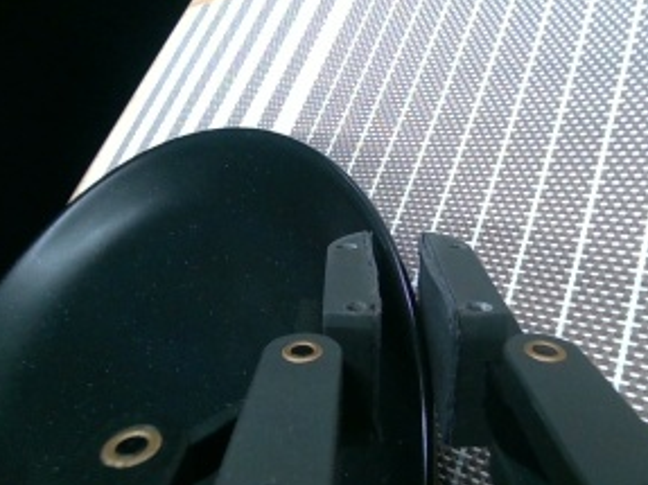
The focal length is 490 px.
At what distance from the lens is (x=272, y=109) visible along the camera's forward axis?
0.197 m

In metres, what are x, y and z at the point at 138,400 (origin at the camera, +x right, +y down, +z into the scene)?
(-0.059, 0.051, 0.160)

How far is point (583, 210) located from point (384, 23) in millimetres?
110

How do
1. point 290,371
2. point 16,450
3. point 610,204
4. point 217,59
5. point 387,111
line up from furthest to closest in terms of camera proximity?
point 217,59 → point 16,450 → point 387,111 → point 610,204 → point 290,371

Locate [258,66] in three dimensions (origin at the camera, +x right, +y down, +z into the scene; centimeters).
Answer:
(-2.8, -7.8, 21.9)

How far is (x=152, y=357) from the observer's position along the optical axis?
166 millimetres

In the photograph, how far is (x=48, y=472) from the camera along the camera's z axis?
6.73 inches

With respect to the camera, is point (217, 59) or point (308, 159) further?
point (217, 59)

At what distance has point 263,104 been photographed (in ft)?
0.665

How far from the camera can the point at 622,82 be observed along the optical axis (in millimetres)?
114

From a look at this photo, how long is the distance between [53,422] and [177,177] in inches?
3.89

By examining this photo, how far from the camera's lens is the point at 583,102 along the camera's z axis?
11.8 centimetres

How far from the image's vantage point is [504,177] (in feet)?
0.399

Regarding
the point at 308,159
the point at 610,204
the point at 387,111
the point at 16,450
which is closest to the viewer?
the point at 610,204

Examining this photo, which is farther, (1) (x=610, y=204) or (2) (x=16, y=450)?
(2) (x=16, y=450)

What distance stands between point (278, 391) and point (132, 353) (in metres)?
0.129

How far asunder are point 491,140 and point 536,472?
9.1cm

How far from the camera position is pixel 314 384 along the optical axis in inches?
2.39

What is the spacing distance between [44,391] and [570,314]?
18.4cm

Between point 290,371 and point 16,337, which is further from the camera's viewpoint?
point 16,337

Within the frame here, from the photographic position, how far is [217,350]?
14.3cm

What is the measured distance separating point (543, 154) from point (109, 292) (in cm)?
15.9

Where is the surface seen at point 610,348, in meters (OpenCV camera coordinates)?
(0.056, 0.021, 0.091)
